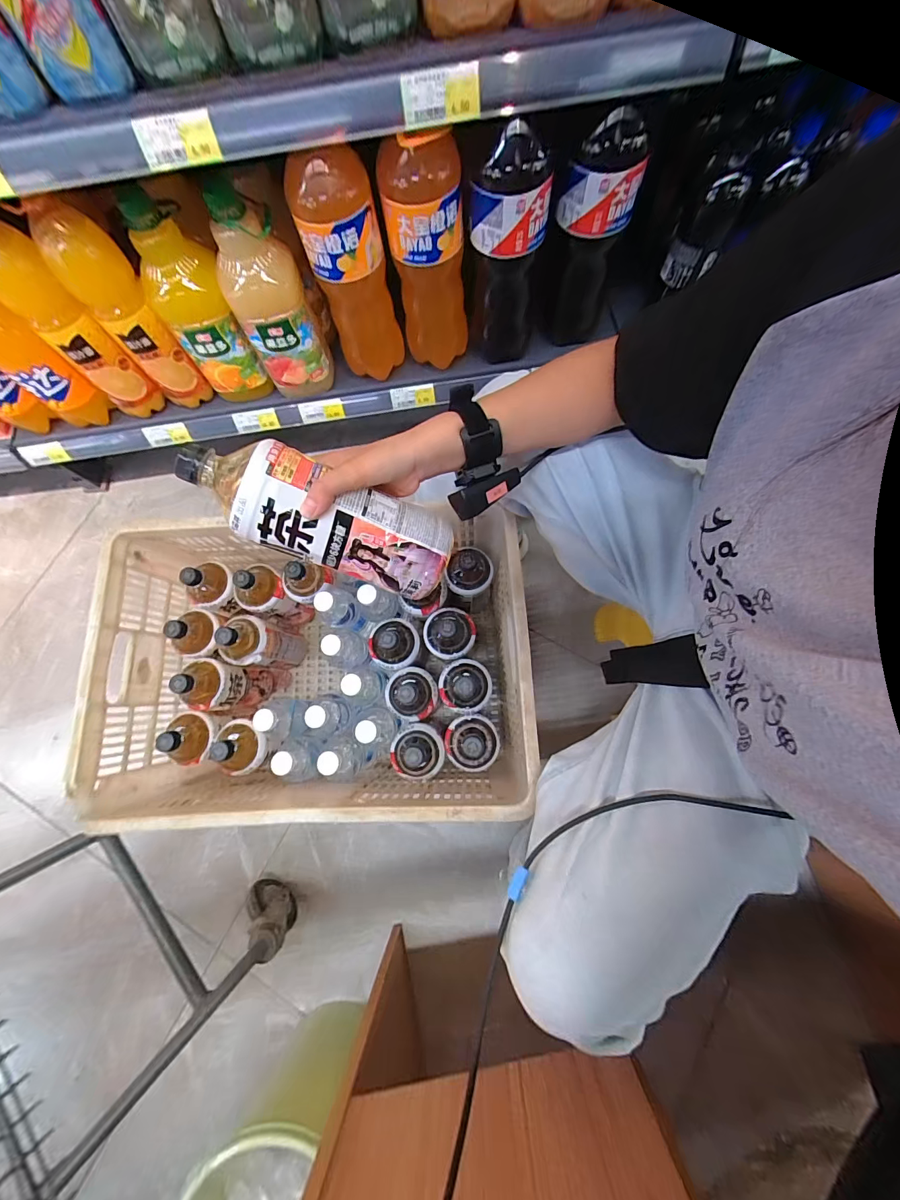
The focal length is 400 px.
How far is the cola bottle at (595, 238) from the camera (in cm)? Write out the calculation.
Edges: (630, 104), (555, 345)
Physical size ≈ 39.4 cm
Size in the image = √((630 − 555)² + (345 − 104)²) = 252 px
Depth = focal length × physical size / size in the image = 400 × 39.4 / 252 = 62.5 cm
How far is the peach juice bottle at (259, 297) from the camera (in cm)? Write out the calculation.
Edges: (212, 171), (312, 396)
Physical size ≈ 40.6 cm
Size in the image = √((312 − 212)² + (396 − 171)²) = 246 px
Depth = focal length × physical size / size in the image = 400 × 40.6 / 246 = 66.0 cm
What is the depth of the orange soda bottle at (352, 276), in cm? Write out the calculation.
Edges: (318, 148), (377, 381)
Physical size ≈ 38.3 cm
Size in the image = √((377 − 318)² + (381 − 148)²) = 240 px
Depth = focal length × physical size / size in the image = 400 × 38.3 / 240 = 63.8 cm
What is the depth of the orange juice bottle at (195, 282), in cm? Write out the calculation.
Edges: (140, 185), (235, 401)
Physical size ≈ 39.1 cm
Size in the image = √((235 − 140)² + (401 − 185)²) = 236 px
Depth = focal length × physical size / size in the image = 400 × 39.1 / 236 = 66.3 cm
